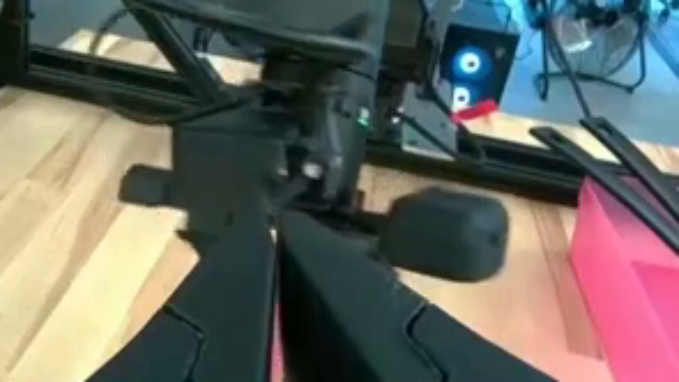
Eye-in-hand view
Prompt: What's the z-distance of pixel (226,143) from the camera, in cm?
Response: 28.9 centimeters

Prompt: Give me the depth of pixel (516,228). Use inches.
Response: 26.0 inches

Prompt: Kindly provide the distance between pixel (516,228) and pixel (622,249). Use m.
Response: 0.121 meters

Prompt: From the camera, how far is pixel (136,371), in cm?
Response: 6.2 centimeters

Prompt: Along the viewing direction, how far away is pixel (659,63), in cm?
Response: 392.1 centimeters

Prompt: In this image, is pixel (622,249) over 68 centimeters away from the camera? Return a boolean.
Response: False

